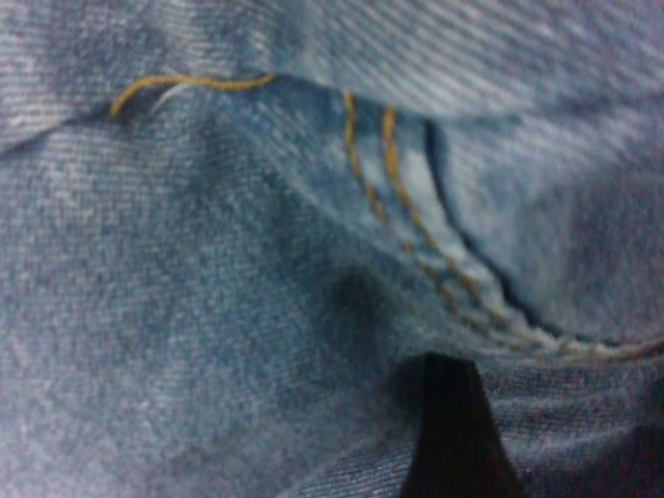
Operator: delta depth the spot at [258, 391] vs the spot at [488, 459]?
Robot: 2.0 cm.
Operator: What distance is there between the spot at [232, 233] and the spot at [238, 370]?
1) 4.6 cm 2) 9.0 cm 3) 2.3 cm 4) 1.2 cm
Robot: 3)
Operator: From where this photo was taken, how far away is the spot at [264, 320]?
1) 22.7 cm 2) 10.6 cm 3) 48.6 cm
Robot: 2)
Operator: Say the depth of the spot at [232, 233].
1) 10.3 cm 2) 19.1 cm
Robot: 1)
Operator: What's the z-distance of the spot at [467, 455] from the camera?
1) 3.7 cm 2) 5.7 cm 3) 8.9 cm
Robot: 3)
